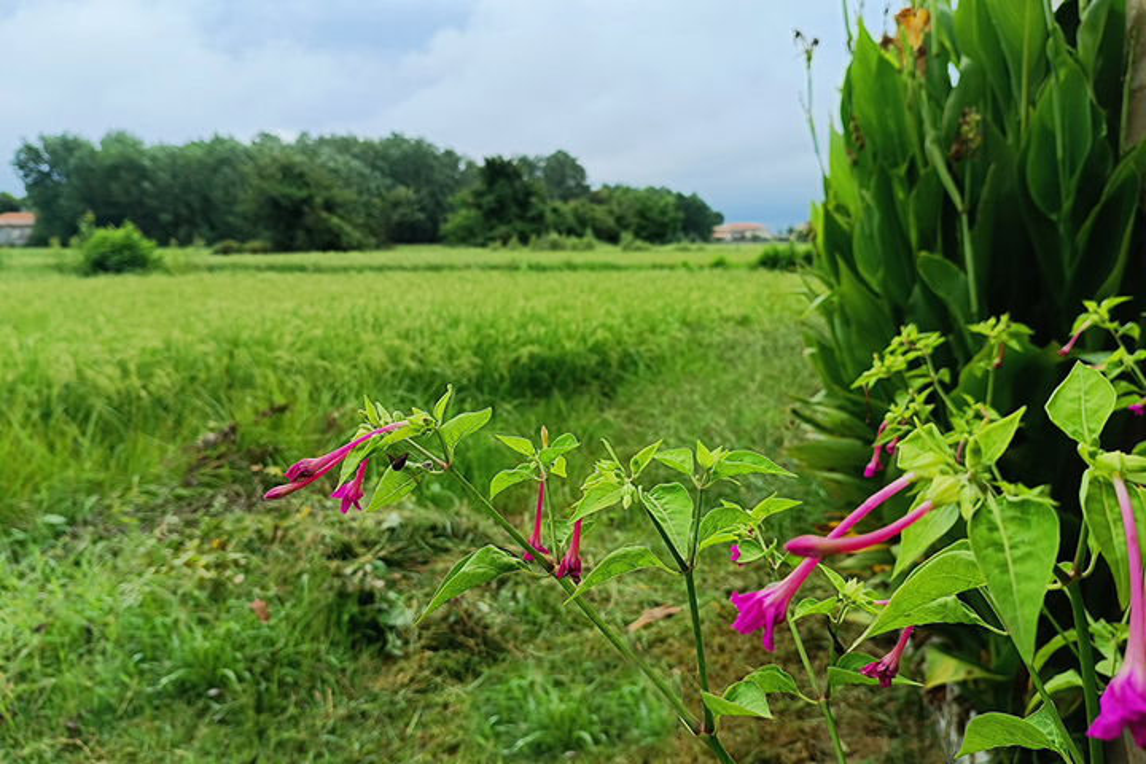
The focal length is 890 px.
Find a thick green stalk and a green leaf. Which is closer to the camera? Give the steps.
Thick green stalk: at (605, 631), depth ≈ 30.2 cm
Green leaf: at (1016, 562), depth ≈ 27.3 cm
Depths: 27.3 < 30.2
Answer: green leaf
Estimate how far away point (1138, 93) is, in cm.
38.9
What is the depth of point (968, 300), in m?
0.404
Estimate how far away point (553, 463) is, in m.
0.307
